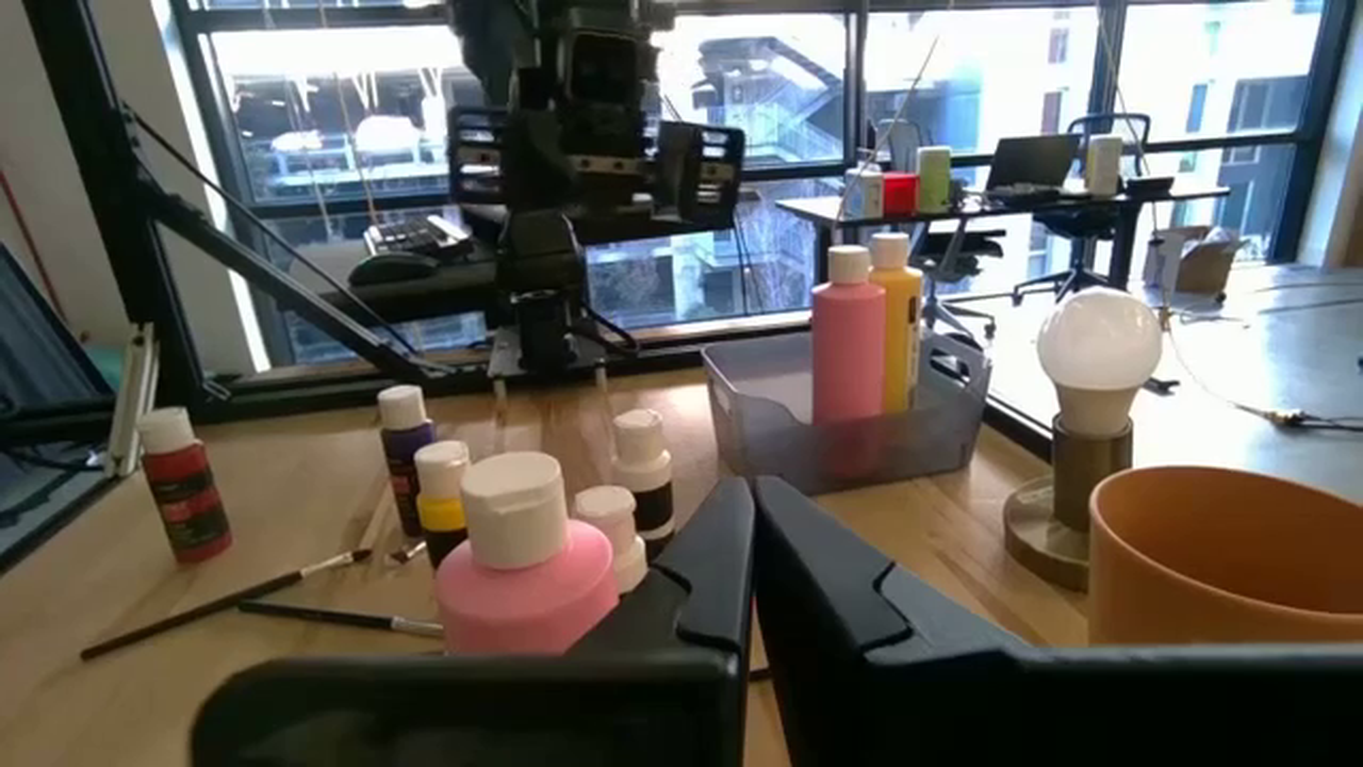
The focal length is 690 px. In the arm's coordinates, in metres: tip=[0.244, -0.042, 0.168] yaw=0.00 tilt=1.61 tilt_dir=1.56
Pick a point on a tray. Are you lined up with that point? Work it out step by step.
Tray: at (840, 435)
Spot straight below the gripper: below the picture
Offset right in the picture: about 0.079 m
Offset up in the picture: about 0.350 m
Picture right, in the arm's axes = (cos(yaw), sin(yaw)) = (cos(0.00), sin(0.00)) = (1.000, 0.000)
Picture up, in the arm's axes = (-sin(yaw), cos(yaw)) = (0.000, 1.000)
Move = offset right * picture right + offset up * picture up = 0.079 * (1.000, 0.000) + 0.350 * (0.000, 1.000) = (0.079, 0.350) m
Goal = tip + move = (0.244, -0.042) + (0.079, 0.350) = (0.323, 0.308) m
Distance to move = sqrt(0.079^2 + 0.350^2) = 0.359 m
Lined up (within 0.02 m)? 0.359 >= 0.02, so no
